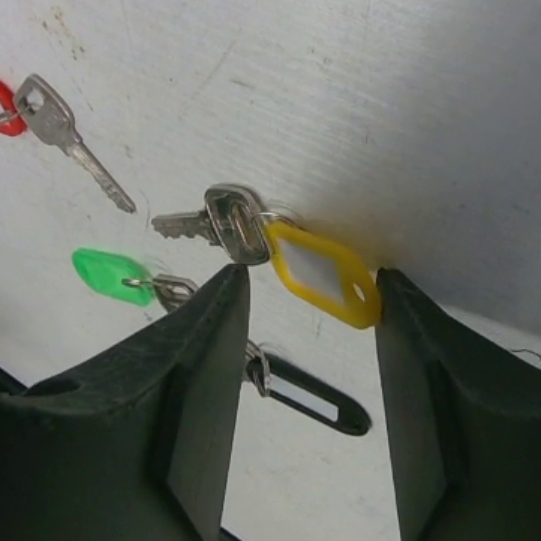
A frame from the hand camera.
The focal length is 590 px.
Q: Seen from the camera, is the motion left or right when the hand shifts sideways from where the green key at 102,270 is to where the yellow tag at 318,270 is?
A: right
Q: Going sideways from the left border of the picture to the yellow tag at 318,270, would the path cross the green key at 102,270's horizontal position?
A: yes
